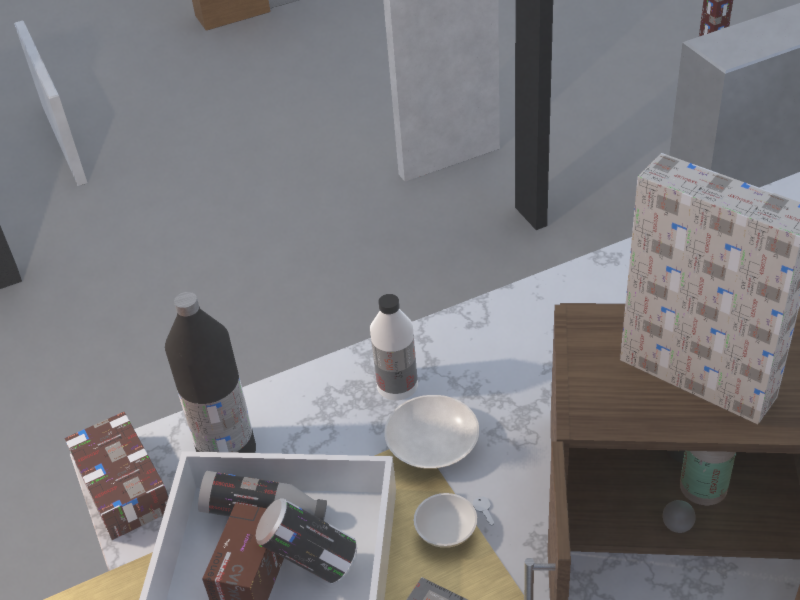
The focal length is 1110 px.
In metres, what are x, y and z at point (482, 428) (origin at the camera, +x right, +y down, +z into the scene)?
(0.124, 0.192, 1.666)

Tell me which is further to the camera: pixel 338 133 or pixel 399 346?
pixel 338 133

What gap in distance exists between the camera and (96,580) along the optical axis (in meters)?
1.516

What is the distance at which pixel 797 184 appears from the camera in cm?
203.4

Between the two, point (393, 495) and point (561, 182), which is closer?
point (393, 495)

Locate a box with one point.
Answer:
(712, 285)

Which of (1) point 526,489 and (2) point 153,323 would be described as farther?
(2) point 153,323

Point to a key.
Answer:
(483, 508)

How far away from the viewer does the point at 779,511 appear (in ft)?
4.934

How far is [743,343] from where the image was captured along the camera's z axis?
50.12 inches

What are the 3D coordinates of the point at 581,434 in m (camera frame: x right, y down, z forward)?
(0.219, 0.163, 1.344)

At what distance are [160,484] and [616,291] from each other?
80.9 cm

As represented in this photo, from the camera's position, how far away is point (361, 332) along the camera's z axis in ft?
10.287

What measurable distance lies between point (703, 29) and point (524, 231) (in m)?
0.795

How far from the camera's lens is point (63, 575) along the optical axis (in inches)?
102.89

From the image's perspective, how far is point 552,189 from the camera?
3548mm

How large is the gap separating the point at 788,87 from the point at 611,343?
3.175ft

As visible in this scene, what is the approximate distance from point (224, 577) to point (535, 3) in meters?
1.955

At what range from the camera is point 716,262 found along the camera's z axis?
4.027 ft
